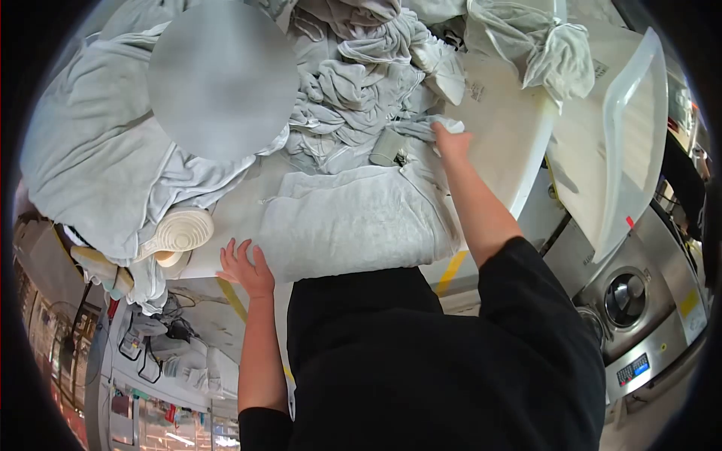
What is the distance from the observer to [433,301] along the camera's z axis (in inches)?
20.96

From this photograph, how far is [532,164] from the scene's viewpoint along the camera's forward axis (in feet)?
1.278

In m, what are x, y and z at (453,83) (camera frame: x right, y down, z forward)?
(0.221, -0.392, 0.478)

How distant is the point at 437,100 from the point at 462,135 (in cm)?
18.7

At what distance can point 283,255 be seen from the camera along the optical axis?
461 millimetres

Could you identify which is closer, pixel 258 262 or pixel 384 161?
pixel 258 262

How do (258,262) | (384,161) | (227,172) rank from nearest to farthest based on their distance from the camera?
1. (227,172)
2. (258,262)
3. (384,161)

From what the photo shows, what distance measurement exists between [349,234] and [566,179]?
129.3 cm

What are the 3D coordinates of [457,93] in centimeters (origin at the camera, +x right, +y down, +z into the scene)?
(23.9, -37.5, 50.0)

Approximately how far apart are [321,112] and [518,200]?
49.9 cm

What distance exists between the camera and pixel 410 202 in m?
0.544

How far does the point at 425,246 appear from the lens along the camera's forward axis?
0.489 metres

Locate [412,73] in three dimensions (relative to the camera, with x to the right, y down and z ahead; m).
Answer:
(0.106, -0.383, 0.447)

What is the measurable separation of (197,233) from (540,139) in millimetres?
742

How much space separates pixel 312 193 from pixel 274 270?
8.30 inches

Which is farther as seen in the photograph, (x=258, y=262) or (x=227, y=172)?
(x=258, y=262)

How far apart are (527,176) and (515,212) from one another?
10.1 centimetres

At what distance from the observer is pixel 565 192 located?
1052mm

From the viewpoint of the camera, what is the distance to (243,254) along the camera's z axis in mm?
455

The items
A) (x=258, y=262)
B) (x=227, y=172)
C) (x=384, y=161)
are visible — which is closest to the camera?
(x=227, y=172)

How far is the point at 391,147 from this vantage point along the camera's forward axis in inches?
25.61

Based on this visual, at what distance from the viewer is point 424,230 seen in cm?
50.1
